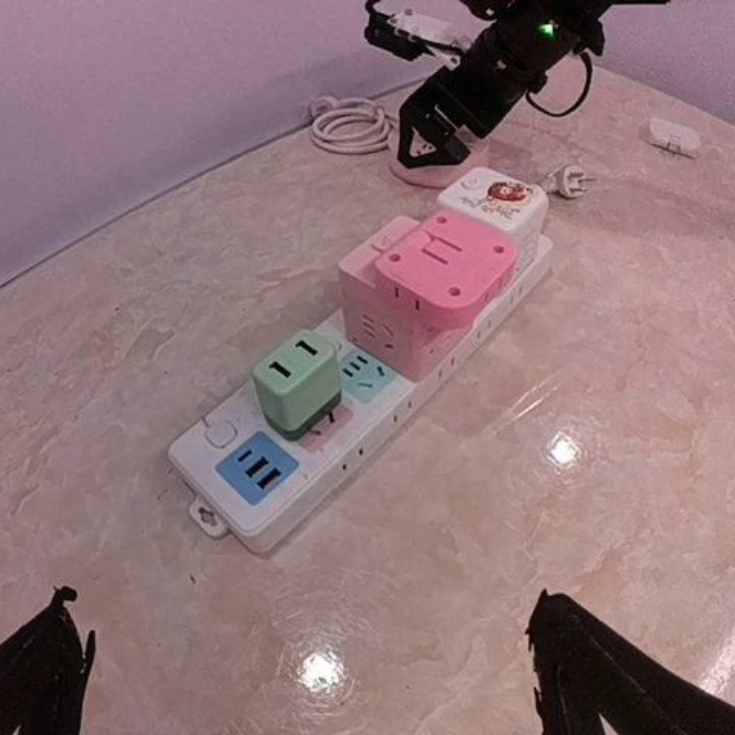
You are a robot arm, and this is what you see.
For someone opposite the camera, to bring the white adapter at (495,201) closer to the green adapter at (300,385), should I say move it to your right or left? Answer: right
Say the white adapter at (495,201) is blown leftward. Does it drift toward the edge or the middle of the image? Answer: the middle
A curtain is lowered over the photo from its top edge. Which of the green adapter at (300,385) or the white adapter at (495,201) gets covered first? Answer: the white adapter
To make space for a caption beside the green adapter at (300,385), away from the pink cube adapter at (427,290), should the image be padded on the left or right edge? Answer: left
